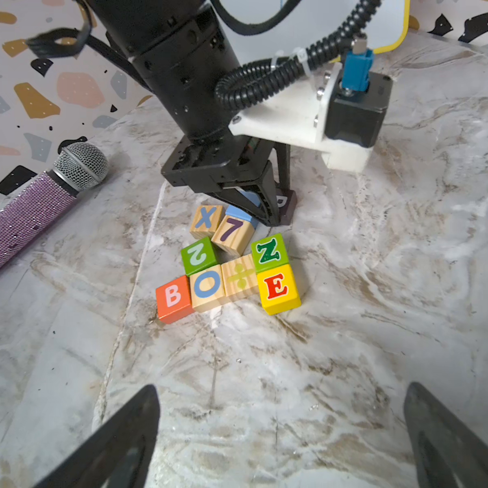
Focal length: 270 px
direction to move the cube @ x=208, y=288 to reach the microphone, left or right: left
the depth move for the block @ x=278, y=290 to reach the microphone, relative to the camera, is farther
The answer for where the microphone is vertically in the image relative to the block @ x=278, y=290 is up.
